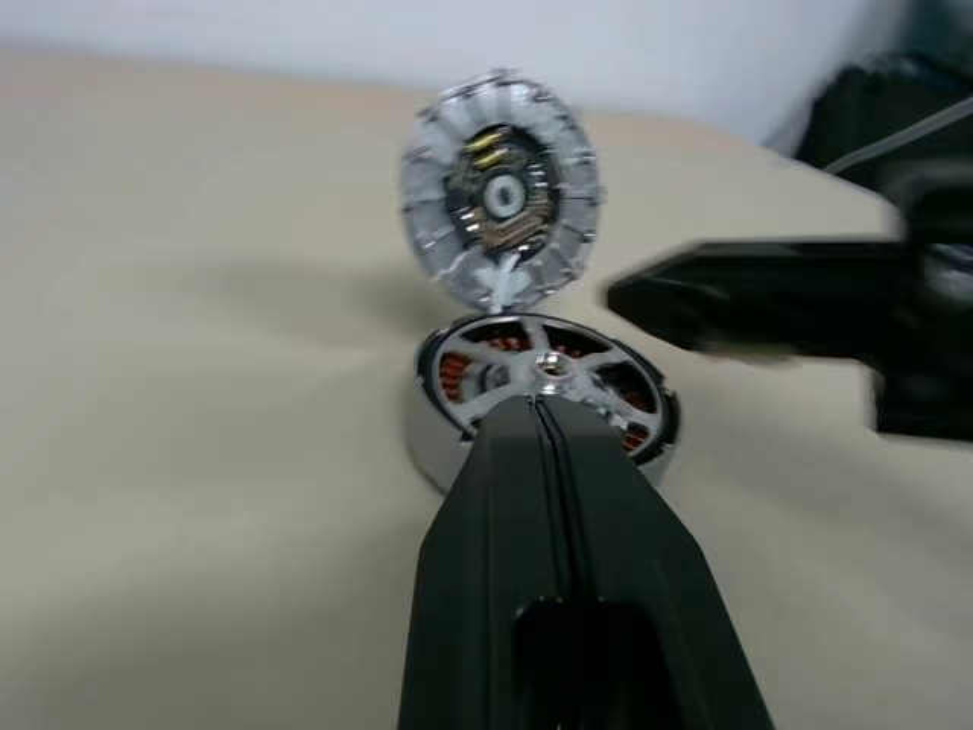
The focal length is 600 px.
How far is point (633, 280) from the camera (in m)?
0.168
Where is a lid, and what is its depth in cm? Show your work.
Position in the image: (502, 190)
Opposite edges: (448, 90), (549, 292)
Size in pixels = sqrt((549 - 448)^2 + (292 - 90)^2) = 226 px
Real size ≈ 8.6 cm
Distance from the camera = focal length * real size / size in pixels = 600 * 8.6 / 226 = 22.8 cm
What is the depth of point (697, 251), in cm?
15.7
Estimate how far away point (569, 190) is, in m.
0.249
